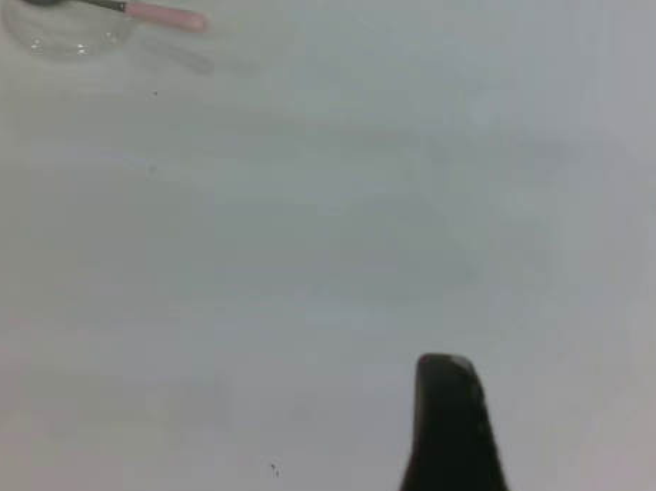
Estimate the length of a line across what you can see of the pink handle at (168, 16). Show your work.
Real span ≈ 5.4 cm
Edge pixels: (124, 8), (206, 24)
Span in pixels = √((206 − 124)² + (24 − 8)²) = 84 px
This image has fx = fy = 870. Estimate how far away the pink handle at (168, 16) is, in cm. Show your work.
Depth = focal length × real span ÷ span in pixels = 870 × 5.4 ÷ 84 = 55.9 cm
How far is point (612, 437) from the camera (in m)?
0.456
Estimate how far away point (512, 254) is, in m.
0.501
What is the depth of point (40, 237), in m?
0.491
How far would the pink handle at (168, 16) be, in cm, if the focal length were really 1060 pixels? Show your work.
Depth = focal length × real span ÷ span in pixels = 1060 × 5.4 ÷ 84 = 68.1 cm
